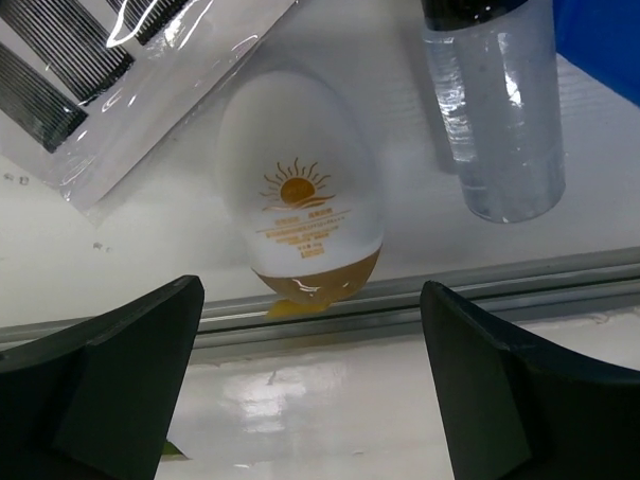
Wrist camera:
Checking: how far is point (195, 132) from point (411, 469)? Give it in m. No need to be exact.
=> 0.34 meters
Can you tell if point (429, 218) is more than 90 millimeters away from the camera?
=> Yes
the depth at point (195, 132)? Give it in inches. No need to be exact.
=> 6 inches
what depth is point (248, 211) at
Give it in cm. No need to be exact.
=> 15 centimeters
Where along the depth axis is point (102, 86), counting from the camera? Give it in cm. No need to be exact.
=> 14 centimeters
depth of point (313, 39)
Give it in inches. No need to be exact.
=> 5 inches
